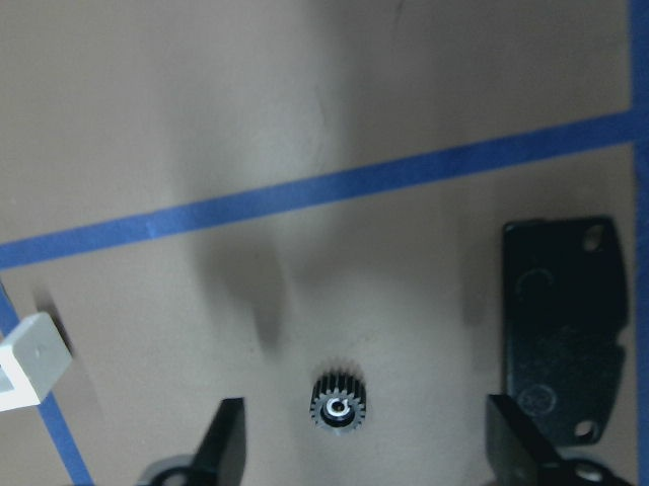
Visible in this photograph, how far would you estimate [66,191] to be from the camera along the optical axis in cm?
17.1

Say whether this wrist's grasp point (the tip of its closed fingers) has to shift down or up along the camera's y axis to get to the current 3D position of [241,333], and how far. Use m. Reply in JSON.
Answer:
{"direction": "up", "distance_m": 0.023}

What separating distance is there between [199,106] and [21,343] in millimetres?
106

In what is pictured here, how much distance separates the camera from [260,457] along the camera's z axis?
20.2 cm

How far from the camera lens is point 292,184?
16.4 centimetres

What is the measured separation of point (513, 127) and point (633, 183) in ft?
0.15

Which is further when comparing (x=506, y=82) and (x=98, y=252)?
(x=98, y=252)

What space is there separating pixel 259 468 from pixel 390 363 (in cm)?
7.7

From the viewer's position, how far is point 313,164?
16.2cm

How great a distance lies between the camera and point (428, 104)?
15.3 cm

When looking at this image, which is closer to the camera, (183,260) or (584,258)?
(584,258)

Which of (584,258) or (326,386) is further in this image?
(326,386)

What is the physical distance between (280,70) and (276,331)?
0.10 metres

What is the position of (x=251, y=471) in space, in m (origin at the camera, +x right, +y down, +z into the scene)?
(-0.033, 0.099, 0.205)

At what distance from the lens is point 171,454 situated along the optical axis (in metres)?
0.20

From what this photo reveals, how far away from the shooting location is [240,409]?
142 millimetres

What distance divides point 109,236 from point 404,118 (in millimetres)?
115

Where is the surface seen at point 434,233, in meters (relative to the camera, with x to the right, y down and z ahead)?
(0.038, -0.004, 0.166)

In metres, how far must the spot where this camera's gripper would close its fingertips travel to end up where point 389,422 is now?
0.04

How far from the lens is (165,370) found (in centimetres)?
19.1

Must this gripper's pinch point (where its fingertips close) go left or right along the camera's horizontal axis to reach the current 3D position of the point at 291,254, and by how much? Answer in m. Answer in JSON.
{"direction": "left", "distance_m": 0.026}

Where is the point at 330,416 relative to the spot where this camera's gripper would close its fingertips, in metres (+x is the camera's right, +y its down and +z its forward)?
(-0.011, 0.010, 0.024)

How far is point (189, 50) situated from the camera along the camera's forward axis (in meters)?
0.15

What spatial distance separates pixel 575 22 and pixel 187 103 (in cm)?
12.5

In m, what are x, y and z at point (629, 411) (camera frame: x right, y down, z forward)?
(0.118, 0.066, 0.184)
